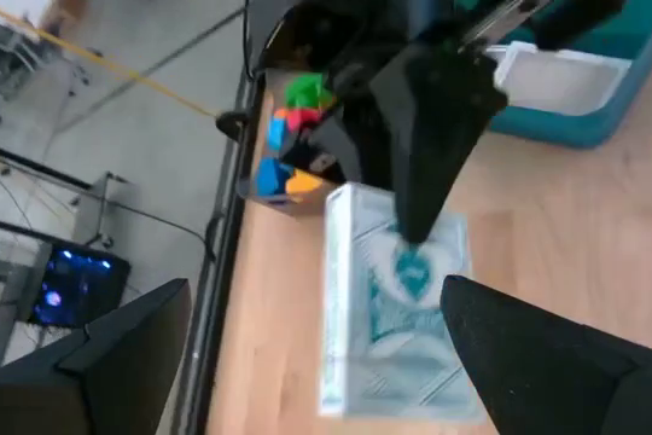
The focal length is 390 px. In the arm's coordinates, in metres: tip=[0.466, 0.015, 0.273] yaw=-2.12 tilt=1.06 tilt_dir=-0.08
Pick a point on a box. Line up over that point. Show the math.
Box: at (395, 301)
Spot straight below the gripper: (401, 334)
Error right in the image ~ -0.001 m
Error up in the image ~ 0.013 m
Image right, in the arm's axes = (cos(yaw), sin(yaw)) = (cos(-2.12), sin(-2.12)) = (-0.522, -0.853)
Image up, in the arm's axes = (-sin(yaw), cos(yaw)) = (0.853, -0.522)
Move = error right * image right + error up * image up = -0.001 * (-0.522, -0.853) + 0.013 * (0.853, -0.522) = (0.012, -0.006) m
Target = tip + move = (0.466, 0.015) + (0.012, -0.006) = (0.478, 0.009) m
Length of the move = sqrt(0.012**2 + (-0.006)**2) = 0.013 m
Lined up before moving (within 0.02 m)? 0.013 < 0.02, so yes
